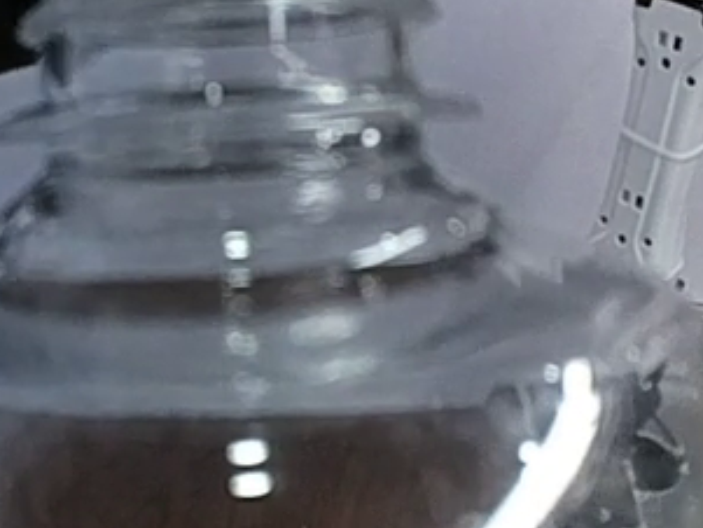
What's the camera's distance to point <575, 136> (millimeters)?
That's 728 mm.
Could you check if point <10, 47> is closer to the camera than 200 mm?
yes
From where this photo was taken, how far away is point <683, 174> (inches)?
Estimated at 17.8 in.
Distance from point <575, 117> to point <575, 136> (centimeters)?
Roughly 1.9 cm.
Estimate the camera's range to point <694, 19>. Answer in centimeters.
40.8 cm or so.
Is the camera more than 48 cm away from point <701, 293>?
yes
